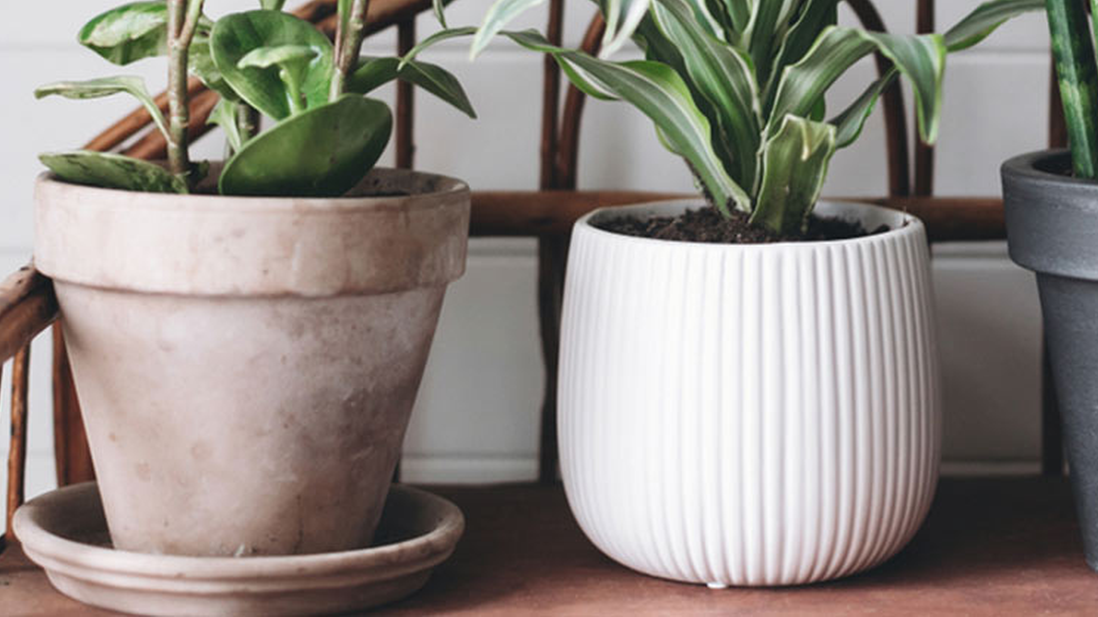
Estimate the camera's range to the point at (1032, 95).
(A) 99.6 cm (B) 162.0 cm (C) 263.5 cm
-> (A)
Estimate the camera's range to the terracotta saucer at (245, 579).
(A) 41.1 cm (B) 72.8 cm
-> (B)
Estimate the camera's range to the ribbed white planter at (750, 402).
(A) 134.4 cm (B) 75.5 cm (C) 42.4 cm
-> (B)
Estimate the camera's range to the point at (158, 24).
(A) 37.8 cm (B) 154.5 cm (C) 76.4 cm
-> (C)
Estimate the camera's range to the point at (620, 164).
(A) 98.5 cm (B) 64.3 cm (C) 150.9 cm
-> (A)
